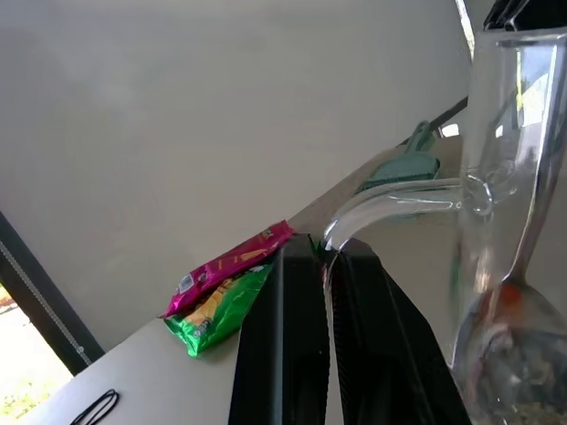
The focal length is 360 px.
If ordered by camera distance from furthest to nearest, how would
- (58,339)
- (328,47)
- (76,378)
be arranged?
(328,47)
(58,339)
(76,378)

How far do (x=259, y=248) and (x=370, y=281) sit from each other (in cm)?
42.3

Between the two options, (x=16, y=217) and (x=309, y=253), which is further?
(x=16, y=217)

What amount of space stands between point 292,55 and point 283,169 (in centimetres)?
26.4

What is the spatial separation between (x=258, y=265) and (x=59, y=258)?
355mm

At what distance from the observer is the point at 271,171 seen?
0.780m

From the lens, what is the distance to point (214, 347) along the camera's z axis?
365 millimetres

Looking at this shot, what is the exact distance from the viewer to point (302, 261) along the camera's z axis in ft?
0.249

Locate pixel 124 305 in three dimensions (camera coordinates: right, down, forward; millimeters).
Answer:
(-269, 159, 611)

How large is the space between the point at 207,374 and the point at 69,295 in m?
0.367

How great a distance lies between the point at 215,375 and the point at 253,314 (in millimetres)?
290

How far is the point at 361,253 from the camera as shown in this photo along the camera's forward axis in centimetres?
8.2

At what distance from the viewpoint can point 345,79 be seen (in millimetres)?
900

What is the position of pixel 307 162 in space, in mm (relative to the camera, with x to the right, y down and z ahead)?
(55, -113, 827)

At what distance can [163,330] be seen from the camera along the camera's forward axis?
454 mm

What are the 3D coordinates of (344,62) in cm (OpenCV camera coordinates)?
(15.3, -37.4, 90.0)

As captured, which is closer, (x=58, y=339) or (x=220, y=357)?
(x=220, y=357)

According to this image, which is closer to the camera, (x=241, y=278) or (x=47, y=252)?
(x=241, y=278)

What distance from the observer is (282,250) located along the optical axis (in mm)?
83

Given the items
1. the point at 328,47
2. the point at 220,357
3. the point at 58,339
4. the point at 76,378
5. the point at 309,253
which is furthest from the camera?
the point at 328,47

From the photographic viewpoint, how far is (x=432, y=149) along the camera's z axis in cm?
62.5

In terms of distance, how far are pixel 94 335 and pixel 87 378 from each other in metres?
0.170

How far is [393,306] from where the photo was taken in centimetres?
6.7
